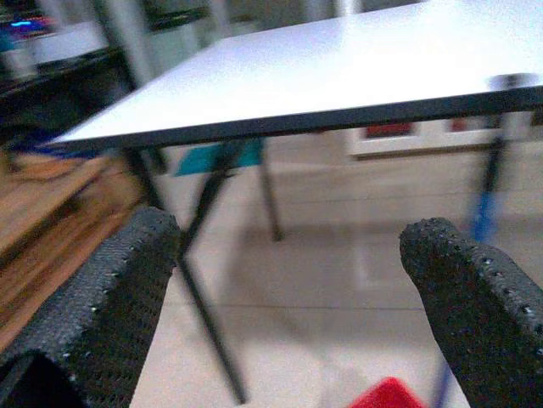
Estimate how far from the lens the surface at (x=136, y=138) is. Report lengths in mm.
401mm
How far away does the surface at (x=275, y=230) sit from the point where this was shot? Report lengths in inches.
49.2in
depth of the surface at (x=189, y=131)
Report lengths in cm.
37.8cm
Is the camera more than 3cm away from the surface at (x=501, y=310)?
Yep
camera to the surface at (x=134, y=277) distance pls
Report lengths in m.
0.073m
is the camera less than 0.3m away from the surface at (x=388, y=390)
Nope
